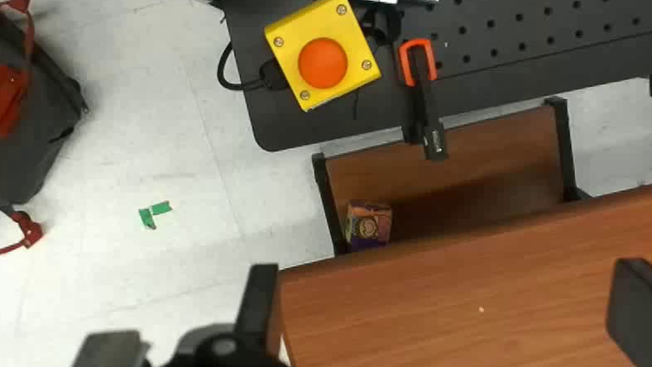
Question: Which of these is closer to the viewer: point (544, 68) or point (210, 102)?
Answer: Point (544, 68).

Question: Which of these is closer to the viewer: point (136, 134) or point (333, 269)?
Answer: Point (333, 269).

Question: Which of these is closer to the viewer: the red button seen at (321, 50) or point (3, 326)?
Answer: The red button seen at (321, 50).

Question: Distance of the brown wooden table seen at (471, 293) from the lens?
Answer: 22.2 inches.

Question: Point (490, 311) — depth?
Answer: 22.3 inches.

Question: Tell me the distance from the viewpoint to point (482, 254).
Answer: 21.8 inches.

